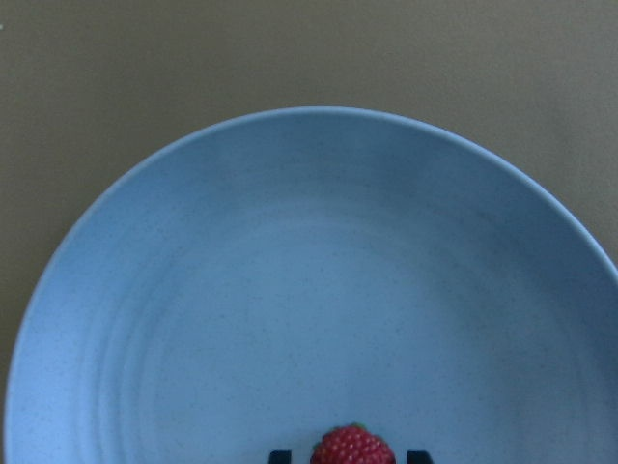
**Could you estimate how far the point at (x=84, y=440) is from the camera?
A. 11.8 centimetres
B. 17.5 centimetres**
B

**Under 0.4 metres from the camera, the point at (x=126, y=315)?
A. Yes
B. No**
A

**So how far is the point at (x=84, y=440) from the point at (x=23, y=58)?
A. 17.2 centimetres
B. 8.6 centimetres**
A

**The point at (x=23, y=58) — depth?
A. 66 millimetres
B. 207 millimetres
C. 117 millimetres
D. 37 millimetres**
B

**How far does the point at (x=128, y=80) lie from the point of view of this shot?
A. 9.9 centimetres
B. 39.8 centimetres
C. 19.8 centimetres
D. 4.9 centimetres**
C

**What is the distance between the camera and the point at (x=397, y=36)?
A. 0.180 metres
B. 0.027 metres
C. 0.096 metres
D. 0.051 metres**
A

